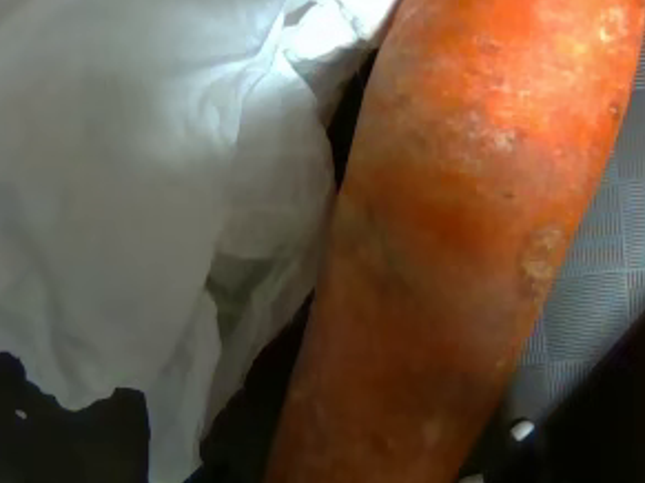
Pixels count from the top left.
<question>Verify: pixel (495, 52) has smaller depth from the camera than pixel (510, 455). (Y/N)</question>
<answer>Y</answer>
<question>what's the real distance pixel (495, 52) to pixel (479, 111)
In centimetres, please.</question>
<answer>approximately 0.6 centimetres</answer>
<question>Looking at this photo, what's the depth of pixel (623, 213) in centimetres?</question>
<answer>approximately 9.8 centimetres</answer>
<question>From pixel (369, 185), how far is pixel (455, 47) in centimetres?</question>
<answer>approximately 1.7 centimetres</answer>
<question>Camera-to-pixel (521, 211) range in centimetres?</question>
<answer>approximately 7.4 centimetres</answer>
